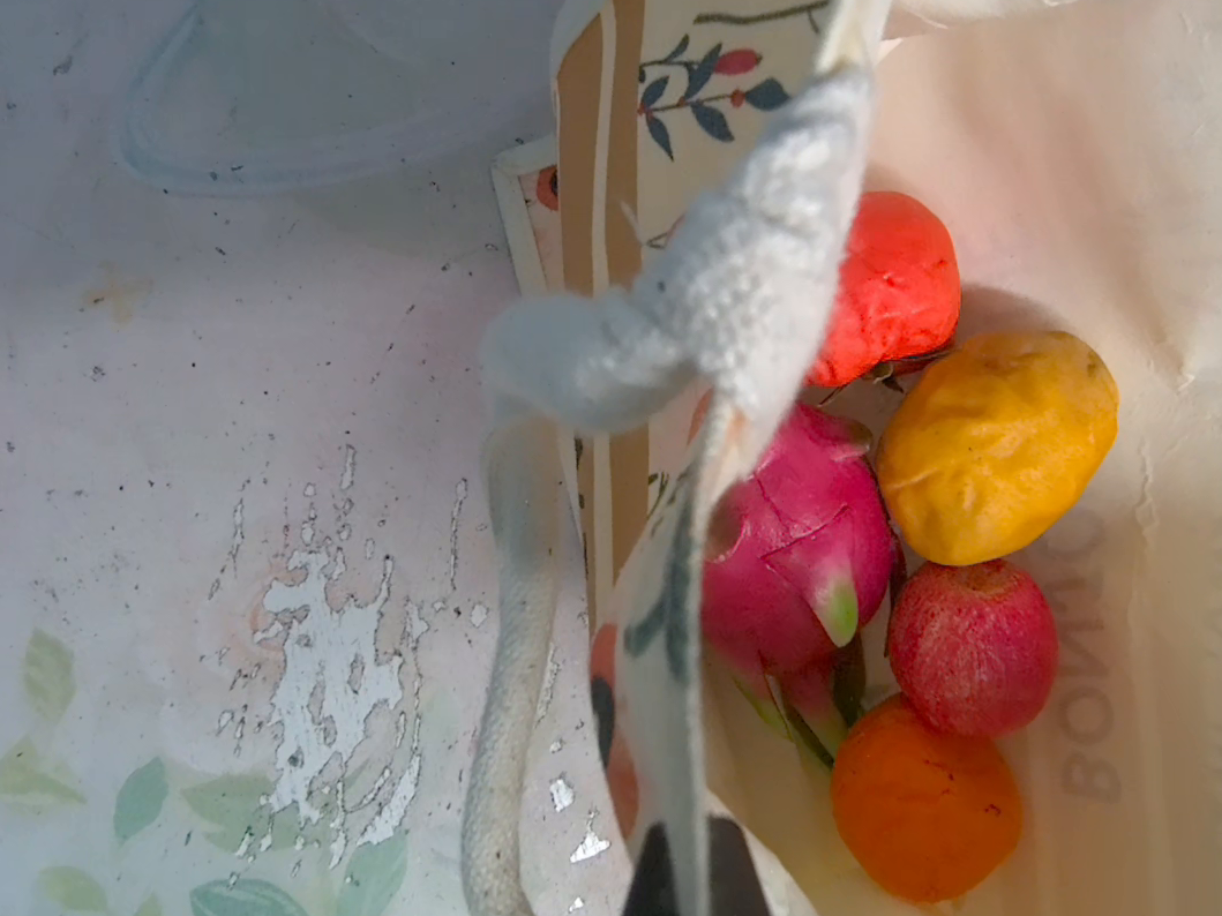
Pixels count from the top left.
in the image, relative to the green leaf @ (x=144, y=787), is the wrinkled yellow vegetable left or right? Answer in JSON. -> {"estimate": "right"}
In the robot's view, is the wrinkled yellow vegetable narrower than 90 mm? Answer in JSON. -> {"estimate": true}
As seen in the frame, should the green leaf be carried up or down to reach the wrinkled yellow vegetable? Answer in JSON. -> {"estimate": "up"}
